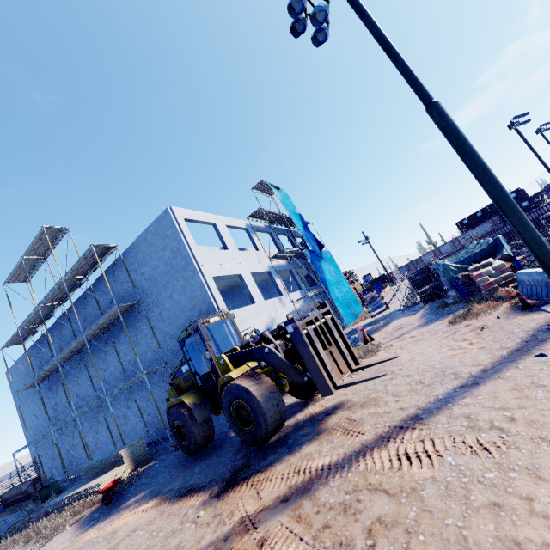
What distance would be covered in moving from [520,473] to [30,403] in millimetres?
35515

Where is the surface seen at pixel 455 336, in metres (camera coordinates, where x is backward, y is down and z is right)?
(-8.45, 1.89, 5.56)

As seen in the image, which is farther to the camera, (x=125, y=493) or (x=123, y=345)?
(x=123, y=345)

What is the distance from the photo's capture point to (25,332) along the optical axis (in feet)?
73.0

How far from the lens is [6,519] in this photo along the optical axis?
17.7 m

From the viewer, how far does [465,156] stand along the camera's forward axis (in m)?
6.59

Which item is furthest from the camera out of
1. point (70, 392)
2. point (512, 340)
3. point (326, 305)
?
point (70, 392)

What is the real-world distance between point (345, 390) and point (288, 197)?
2382 cm

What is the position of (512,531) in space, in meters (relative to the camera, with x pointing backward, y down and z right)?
(-2.54, 2.37, 2.20)

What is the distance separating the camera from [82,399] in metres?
21.4

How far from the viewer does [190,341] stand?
11484 mm

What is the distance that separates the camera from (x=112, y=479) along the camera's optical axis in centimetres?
1172

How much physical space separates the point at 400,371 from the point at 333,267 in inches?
874

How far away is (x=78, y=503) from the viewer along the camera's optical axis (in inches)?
468

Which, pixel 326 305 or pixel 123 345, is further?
pixel 123 345

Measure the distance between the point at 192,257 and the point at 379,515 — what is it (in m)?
13.9

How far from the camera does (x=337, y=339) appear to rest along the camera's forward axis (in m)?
7.96

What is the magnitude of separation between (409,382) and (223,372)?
5706 millimetres

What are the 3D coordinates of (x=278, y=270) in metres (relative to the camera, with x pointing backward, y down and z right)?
(-23.17, -0.40, 0.33)

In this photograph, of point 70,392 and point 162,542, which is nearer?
point 162,542

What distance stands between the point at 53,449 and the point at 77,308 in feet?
45.6

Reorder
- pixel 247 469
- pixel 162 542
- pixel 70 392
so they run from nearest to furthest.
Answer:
pixel 162 542, pixel 247 469, pixel 70 392

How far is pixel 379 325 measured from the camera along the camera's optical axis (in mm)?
17281
